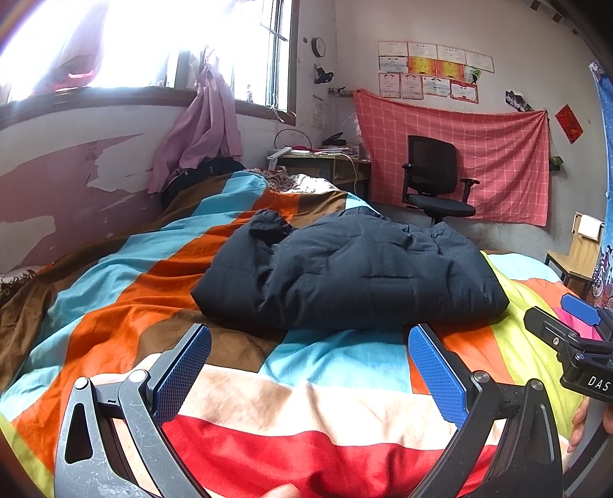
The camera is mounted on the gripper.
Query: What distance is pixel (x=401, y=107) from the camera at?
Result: Pixel (x=401, y=107) sits about 1.613 meters away.
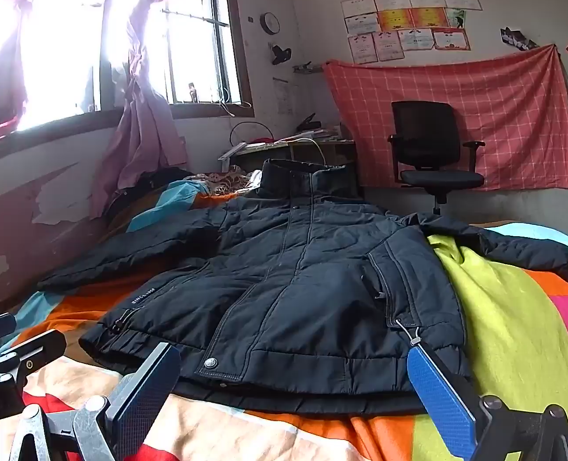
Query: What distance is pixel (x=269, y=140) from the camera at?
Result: Pixel (x=269, y=140) sits about 1.409 meters away.
